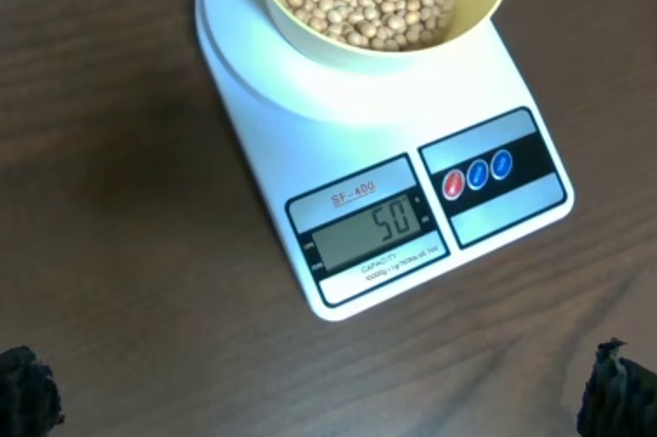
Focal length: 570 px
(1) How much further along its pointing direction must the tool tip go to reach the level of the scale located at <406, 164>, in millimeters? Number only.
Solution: 187
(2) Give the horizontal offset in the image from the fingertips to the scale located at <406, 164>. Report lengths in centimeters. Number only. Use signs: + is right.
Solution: 4.1
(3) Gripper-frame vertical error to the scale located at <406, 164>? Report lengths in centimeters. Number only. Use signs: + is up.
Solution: -4.0
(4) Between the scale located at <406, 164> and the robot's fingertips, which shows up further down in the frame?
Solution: the robot's fingertips
